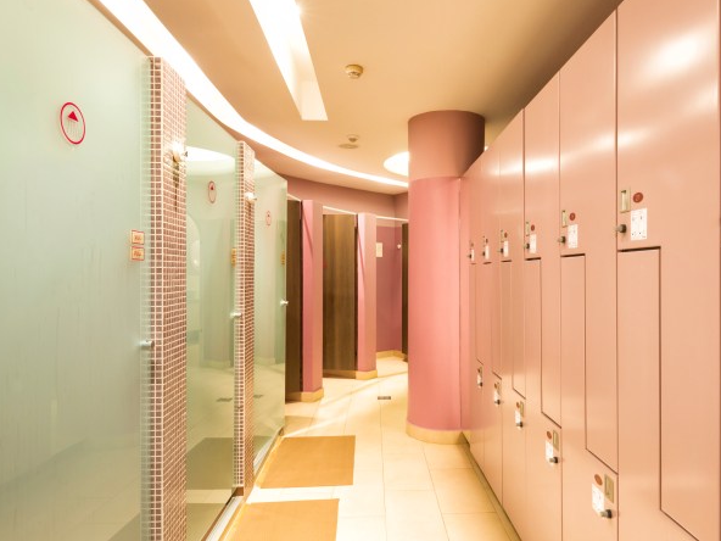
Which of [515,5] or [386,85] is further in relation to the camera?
[386,85]

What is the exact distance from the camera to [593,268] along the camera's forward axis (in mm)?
1494

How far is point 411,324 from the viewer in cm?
402

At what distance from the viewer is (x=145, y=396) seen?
1826 mm

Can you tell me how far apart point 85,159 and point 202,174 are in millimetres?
868

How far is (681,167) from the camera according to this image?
1.04m

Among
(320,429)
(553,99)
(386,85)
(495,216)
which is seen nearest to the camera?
(553,99)

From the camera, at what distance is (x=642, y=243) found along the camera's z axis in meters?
1.21

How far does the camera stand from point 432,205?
3798 millimetres

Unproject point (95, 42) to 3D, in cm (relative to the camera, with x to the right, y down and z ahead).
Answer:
(-86, -75, 151)

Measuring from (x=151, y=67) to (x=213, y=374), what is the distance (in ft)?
5.17

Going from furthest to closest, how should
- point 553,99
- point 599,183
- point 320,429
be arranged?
point 320,429 → point 553,99 → point 599,183

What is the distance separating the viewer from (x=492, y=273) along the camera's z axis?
2.83 meters

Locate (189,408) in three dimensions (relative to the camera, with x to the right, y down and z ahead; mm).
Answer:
(-812, 667, 2201)

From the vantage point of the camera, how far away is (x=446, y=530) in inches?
101

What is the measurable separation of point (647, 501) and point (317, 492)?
7.83ft

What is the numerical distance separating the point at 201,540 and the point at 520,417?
183 centimetres

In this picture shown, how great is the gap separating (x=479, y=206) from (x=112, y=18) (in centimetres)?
262

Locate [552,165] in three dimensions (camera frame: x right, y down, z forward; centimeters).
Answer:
(86, -47, 184)

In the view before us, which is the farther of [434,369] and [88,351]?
[434,369]

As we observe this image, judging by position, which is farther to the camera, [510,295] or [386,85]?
[386,85]

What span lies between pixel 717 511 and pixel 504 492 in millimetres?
1769

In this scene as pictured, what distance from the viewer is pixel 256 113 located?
4065mm
